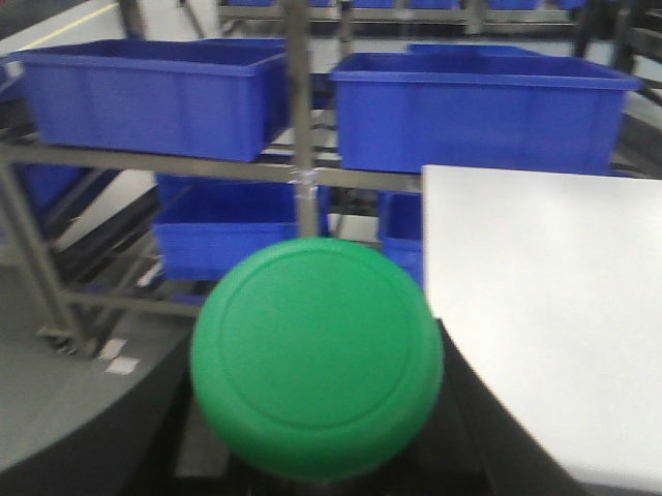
Q: Which of these is closer to the viewer: pixel [594, 442] or pixel [138, 55]?
A: pixel [594, 442]
Q: Which of these is closer to the viewer: pixel [270, 429] or pixel [316, 217]?
A: pixel [270, 429]
Q: Which of these is closer to the viewer: pixel [143, 96] or pixel [331, 413]?
A: pixel [331, 413]
Q: What's the distance to pixel [457, 71] from the camera position? Give it in inches.
A: 44.0 inches
